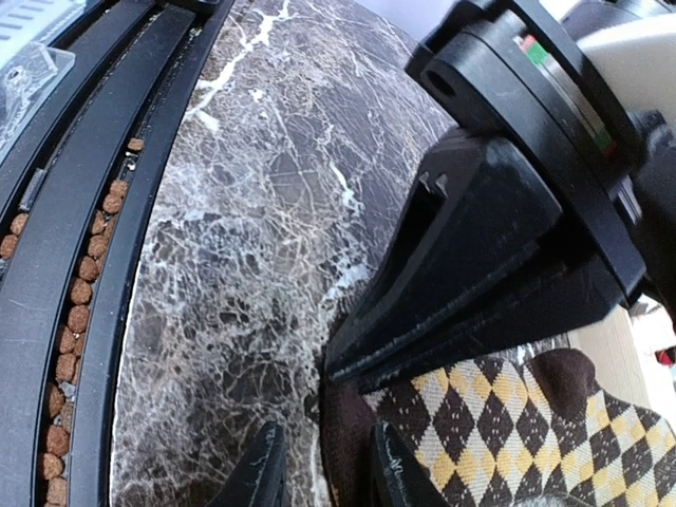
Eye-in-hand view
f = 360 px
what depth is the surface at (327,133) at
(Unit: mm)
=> 192
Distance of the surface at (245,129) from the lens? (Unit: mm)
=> 159
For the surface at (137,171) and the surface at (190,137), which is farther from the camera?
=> surface at (190,137)
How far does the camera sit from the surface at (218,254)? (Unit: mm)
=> 120
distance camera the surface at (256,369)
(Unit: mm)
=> 107
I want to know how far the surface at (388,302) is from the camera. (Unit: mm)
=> 87
